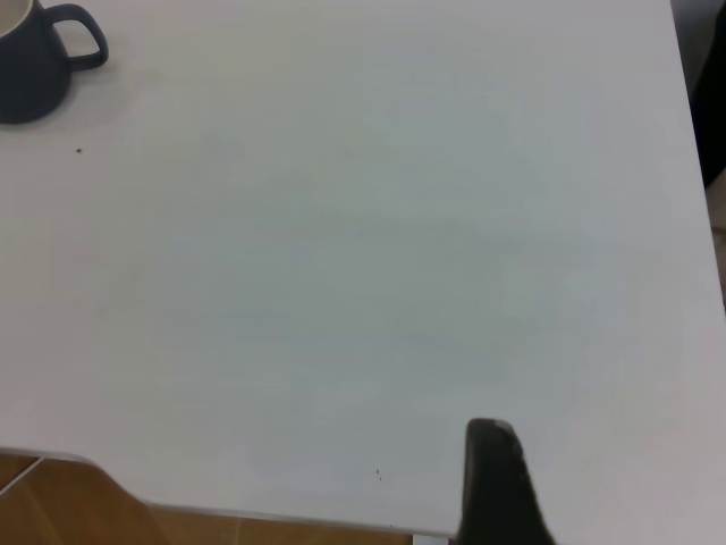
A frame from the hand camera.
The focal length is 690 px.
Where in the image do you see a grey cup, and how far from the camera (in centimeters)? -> [30, 74], 55 centimetres
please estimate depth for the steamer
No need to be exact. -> No steamer visible.
